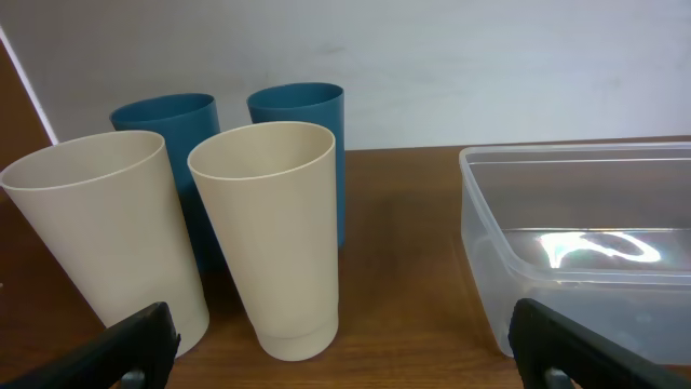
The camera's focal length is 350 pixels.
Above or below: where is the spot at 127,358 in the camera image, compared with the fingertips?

The spot at 127,358 appears below the fingertips in the camera image.

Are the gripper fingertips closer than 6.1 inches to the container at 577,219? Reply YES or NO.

NO

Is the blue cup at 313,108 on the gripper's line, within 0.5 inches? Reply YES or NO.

NO

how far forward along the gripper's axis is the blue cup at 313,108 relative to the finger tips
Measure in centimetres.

The blue cup at 313,108 is 21.7 centimetres ahead.

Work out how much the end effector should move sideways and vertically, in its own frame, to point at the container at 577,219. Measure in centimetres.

Move 25.2 centimetres right and 11.9 centimetres down.

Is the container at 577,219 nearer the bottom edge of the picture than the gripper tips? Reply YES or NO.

NO.

